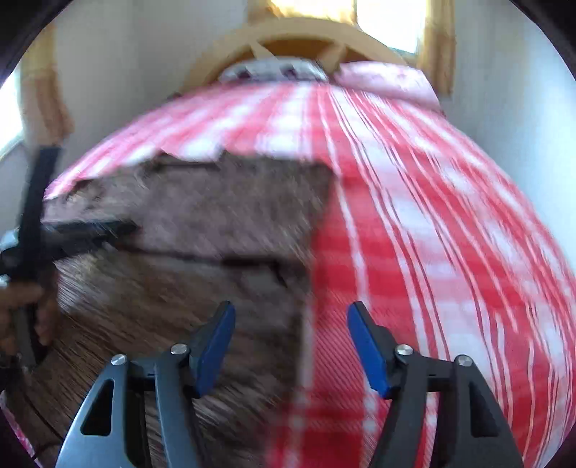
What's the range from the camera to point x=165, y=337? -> roughly 13.6 centimetres
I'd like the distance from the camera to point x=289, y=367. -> roughly 12.5 centimetres
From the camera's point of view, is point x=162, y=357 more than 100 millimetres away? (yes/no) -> no
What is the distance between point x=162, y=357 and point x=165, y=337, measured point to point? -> roughly 9.0 centimetres
